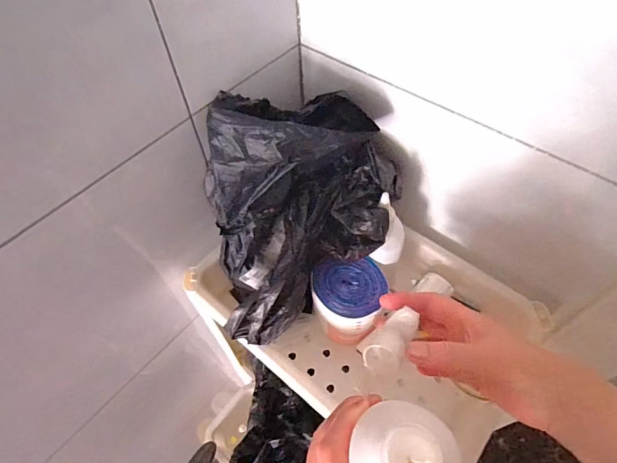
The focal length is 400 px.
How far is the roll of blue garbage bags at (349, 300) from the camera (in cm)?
46.7
